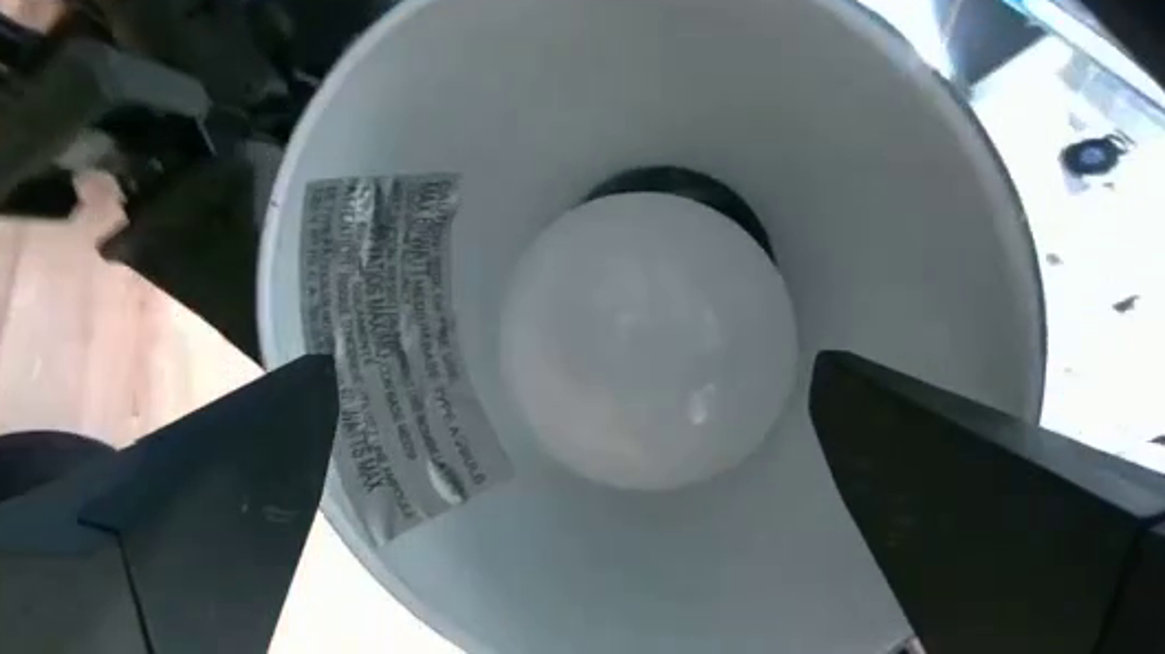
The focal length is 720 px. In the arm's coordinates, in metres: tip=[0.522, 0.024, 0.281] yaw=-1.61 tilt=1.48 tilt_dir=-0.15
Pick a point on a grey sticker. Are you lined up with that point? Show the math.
Grey sticker: at (364, 322)
Going straight down, the gripper lands at: (378, 521)
Gap right in the image ≈ -0.021 m
Gap up in the image ≈ 0.025 m
Image right, in the arm's axes = (cos(yaw), sin(yaw)) = (cos(-1.61), sin(-1.61)) = (-0.039, -0.999)
Image up, in the arm's axes = (-sin(yaw), cos(yaw)) = (0.999, -0.039)
Move = gap right * image right + gap up * image up = -0.021 * (-0.039, -0.999) + 0.025 * (0.999, -0.039) = (0.026, 0.020) m
Goal = tip + move = (0.522, 0.024) + (0.026, 0.020) = (0.548, 0.044) m
Distance to move = sqrt(0.026^2 + 0.020^2) = 0.033 m
Lined up (within 0.02 m)? 0.033 >= 0.02, so no
